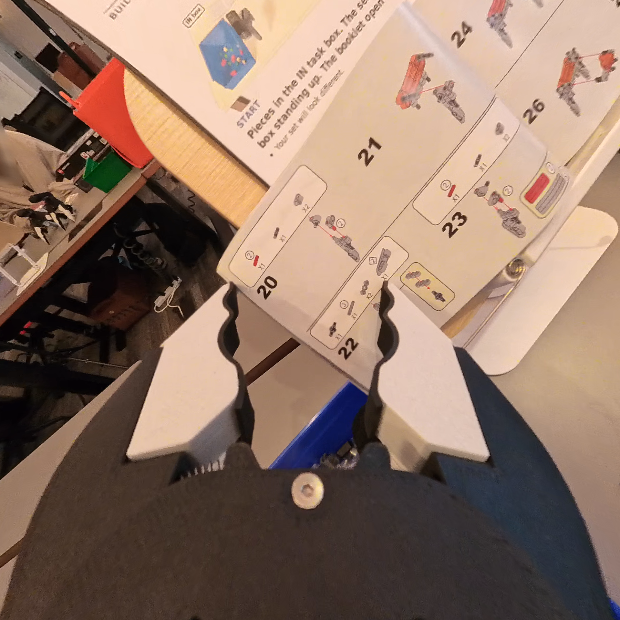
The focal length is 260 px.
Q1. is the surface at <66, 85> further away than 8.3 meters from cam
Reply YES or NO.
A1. NO

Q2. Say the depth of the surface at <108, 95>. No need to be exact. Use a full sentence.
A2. The camera sees the surface at <108, 95> at a depth of 1.0 meters.

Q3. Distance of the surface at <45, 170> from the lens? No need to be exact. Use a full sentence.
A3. The distance between the lens and the surface at <45, 170> is 1.5 meters.

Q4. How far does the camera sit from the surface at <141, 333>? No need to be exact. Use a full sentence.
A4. The camera is separated from the surface at <141, 333> by 1.9 meters.

